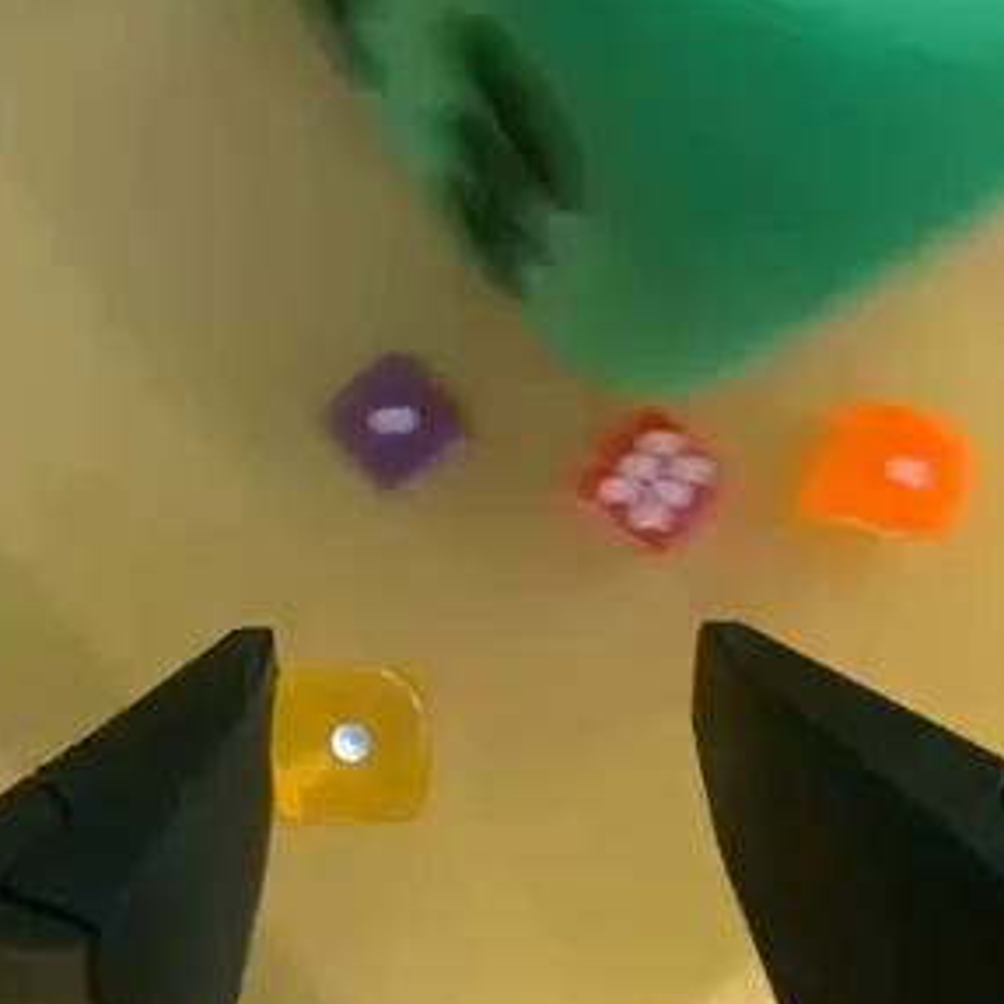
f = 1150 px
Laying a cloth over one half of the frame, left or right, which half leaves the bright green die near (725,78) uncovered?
left

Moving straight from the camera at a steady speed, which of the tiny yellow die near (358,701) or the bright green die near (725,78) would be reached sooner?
the bright green die

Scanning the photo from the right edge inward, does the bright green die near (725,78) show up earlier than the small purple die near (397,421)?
yes

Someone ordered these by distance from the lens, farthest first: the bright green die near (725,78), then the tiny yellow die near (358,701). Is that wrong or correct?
wrong

